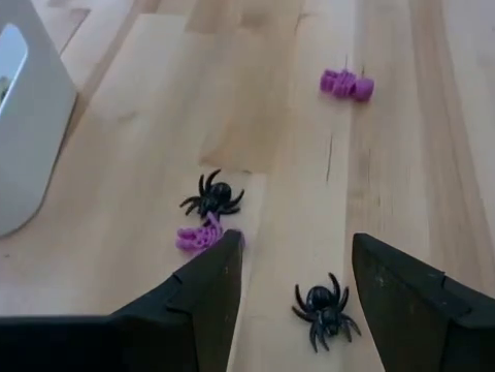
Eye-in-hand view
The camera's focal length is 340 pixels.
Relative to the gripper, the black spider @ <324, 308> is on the right.
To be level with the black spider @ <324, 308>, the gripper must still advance 0.030m.
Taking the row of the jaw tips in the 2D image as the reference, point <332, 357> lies below it.
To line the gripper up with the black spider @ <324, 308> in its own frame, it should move 0.016m right and 0.049m down.
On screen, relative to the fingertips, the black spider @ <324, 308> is lower.
